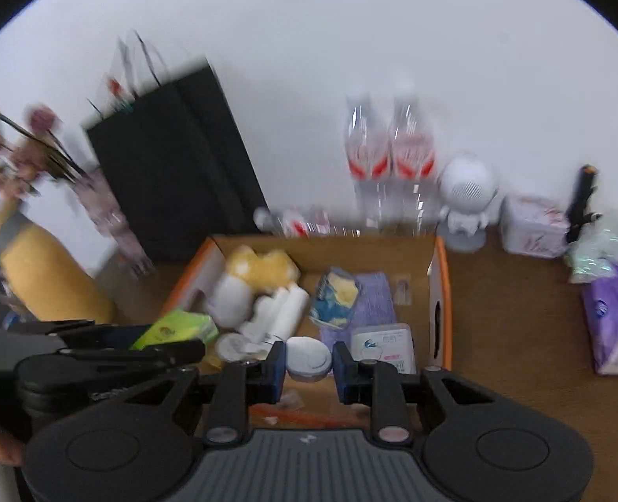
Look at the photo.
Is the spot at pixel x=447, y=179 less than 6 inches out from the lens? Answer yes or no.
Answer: no
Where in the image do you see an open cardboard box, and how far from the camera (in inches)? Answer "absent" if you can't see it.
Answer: x=442, y=280, 11.2 inches
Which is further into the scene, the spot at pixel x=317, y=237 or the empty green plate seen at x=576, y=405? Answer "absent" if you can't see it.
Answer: absent
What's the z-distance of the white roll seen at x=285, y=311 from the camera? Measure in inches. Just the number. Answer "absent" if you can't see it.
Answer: 13.9
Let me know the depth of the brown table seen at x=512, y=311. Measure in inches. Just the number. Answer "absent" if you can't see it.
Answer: 11.9
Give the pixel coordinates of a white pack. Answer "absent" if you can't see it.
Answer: x=383, y=342
